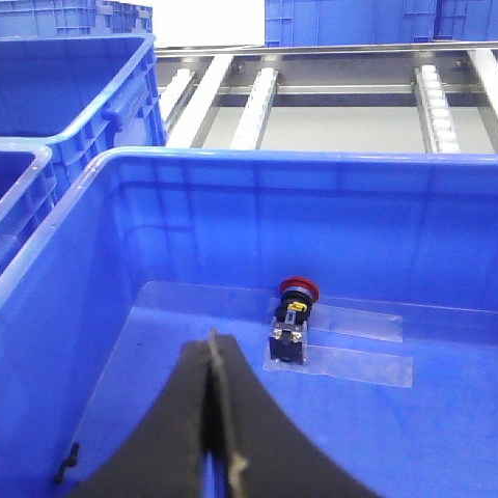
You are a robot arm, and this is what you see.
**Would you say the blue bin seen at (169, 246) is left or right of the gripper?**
Should be left.

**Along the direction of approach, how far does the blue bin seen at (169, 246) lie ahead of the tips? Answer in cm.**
38.3 cm.

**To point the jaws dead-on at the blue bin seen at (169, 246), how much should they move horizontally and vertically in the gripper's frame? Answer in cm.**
Shift 3.7 cm left and 11.9 cm down.

